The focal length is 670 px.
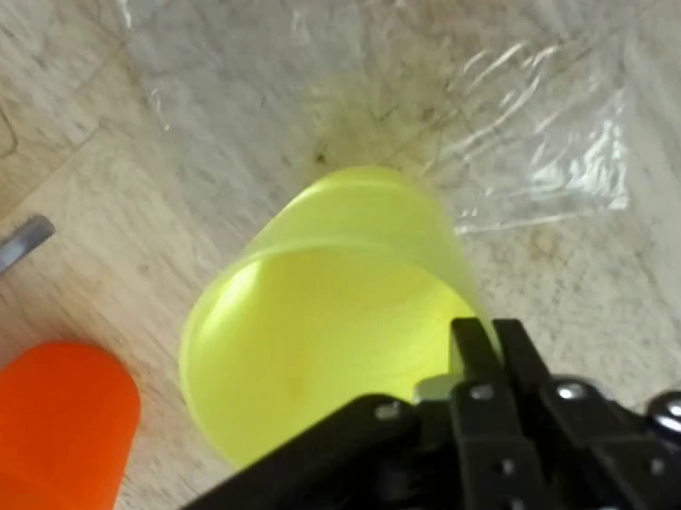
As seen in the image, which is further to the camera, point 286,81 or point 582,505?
point 286,81

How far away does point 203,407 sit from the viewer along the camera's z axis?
0.589 feet

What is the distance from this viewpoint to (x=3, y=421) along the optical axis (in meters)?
0.23

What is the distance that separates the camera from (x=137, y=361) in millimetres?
290

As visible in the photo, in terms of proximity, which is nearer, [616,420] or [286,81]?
[616,420]

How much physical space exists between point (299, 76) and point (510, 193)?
0.285 feet

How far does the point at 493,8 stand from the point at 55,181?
0.17 m

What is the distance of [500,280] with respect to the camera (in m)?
0.26

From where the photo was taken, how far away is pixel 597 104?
232 mm

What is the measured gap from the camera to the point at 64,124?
24.9 centimetres

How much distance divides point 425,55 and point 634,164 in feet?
0.28

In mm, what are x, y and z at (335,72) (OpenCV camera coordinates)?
(-1, -62, 234)

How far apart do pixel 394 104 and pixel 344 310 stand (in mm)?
74

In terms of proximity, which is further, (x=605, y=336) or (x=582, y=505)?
(x=605, y=336)

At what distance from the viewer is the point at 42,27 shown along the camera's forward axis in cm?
23.5

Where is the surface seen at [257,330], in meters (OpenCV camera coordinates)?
(-0.025, 0.024, 0.207)

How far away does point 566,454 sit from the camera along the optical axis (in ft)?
0.36
